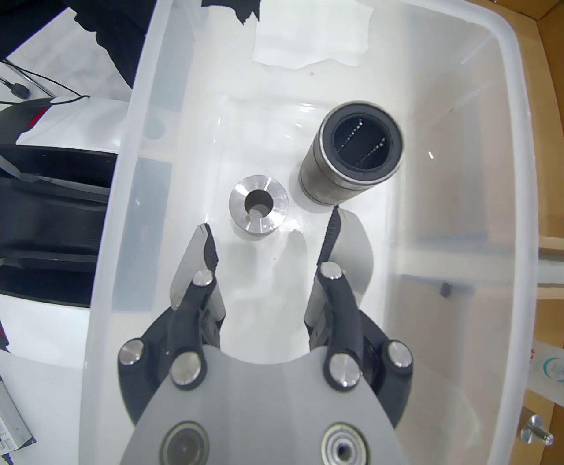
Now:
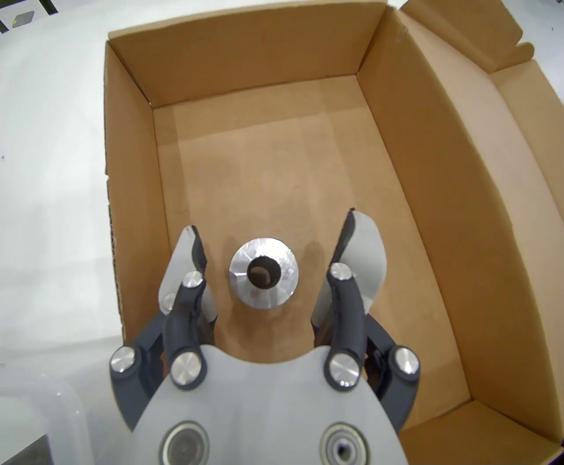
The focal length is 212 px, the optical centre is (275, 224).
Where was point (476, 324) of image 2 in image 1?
out of view
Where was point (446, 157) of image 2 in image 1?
out of view
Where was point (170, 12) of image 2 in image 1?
out of view
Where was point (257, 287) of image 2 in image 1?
moved
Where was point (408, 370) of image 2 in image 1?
on the gripper
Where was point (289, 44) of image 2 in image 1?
out of view
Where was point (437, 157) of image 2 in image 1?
out of view
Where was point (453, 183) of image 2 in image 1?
out of view
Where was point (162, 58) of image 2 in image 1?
out of view
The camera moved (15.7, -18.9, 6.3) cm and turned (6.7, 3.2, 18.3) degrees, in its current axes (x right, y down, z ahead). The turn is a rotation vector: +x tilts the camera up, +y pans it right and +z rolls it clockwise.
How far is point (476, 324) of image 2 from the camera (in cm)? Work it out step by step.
Same point in image 1: out of view, so can't triangulate
Estimated depth: about 13.5 cm
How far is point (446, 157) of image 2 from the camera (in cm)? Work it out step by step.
Same point in image 1: out of view, so can't triangulate
Estimated depth: about 13.5 cm
